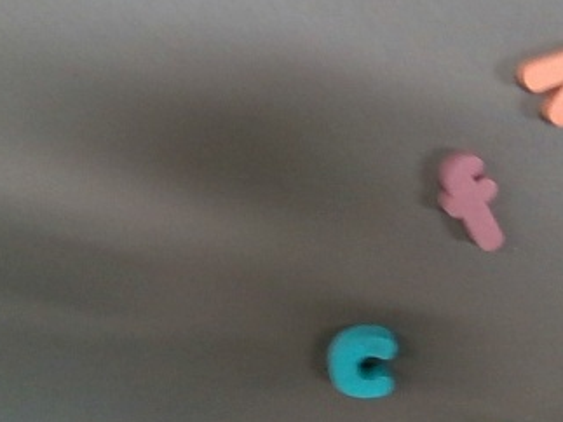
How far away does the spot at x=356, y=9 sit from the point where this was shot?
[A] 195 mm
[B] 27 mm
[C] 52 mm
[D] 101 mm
[A]
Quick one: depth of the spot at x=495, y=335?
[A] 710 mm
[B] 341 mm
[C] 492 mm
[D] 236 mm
[D]
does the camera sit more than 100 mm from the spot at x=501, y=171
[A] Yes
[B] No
[A]
